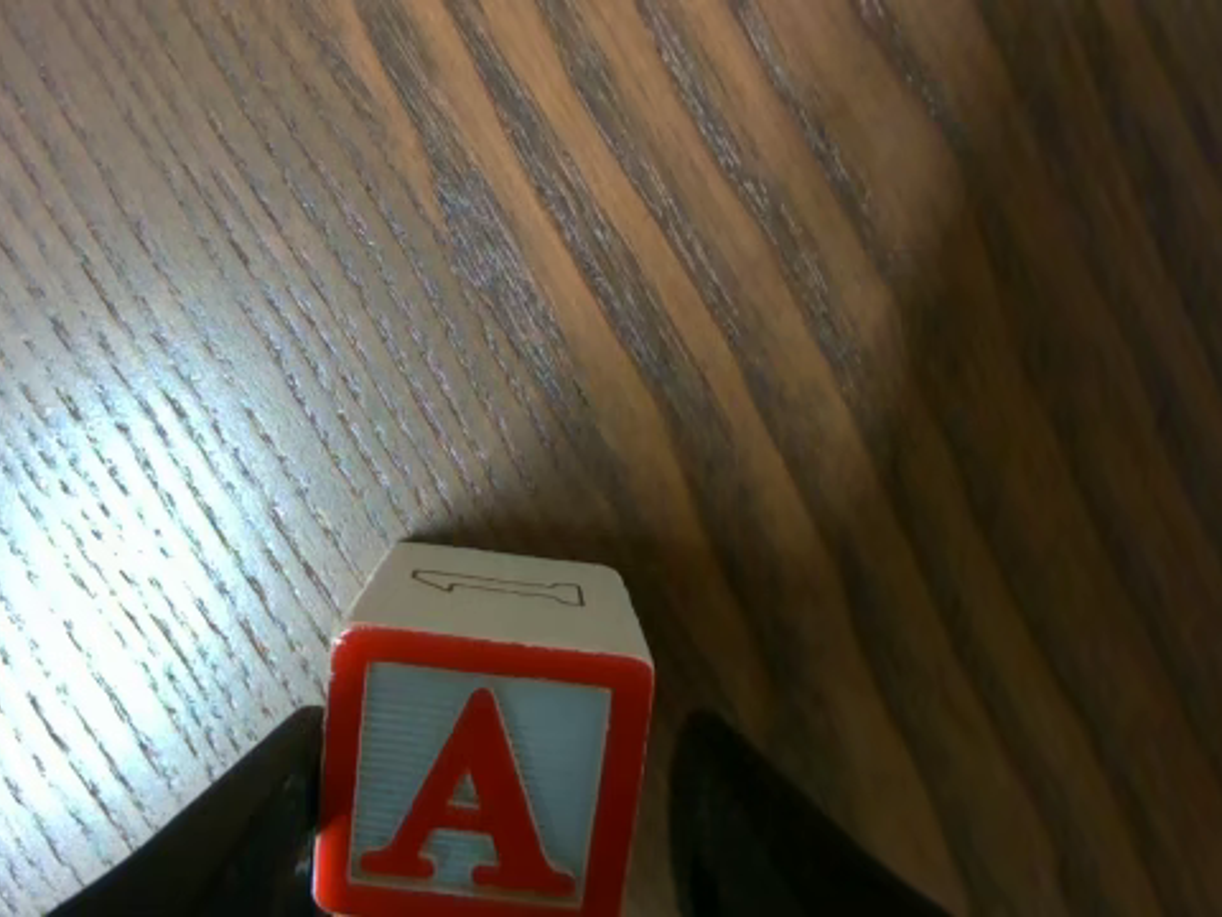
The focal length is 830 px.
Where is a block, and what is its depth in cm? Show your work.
Location: (490, 661)
Edge pixels: (326, 725), (643, 752)
Size in pixels = √((643 − 326)² + (752 − 725)²) = 318 px
True size ≈ 3.0 cm
Depth = focal length × true size / size in pixels = 830 × 3.0 / 318 = 7.8 cm
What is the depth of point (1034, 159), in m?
0.099
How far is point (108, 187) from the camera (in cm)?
10.1
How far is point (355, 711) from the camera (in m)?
0.078
